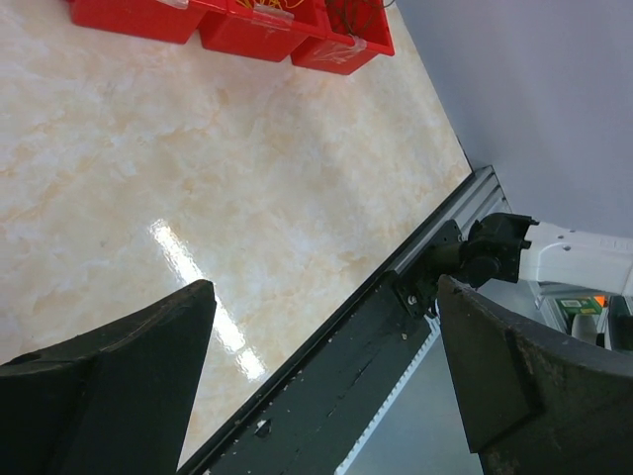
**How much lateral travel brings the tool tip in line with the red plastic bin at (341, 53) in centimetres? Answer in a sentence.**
The sideways correction needed to align the end effector with the red plastic bin at (341, 53) is 2.0 centimeters to the right.

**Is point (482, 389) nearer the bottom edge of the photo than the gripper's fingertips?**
Yes.

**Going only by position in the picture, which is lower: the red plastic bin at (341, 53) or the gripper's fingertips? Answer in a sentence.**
The gripper's fingertips are lower in the picture.

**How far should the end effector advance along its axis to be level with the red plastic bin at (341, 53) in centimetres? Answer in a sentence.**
Measured along the approach axis, the fingertips are short of the red plastic bin at (341, 53) by 39.6 centimeters.

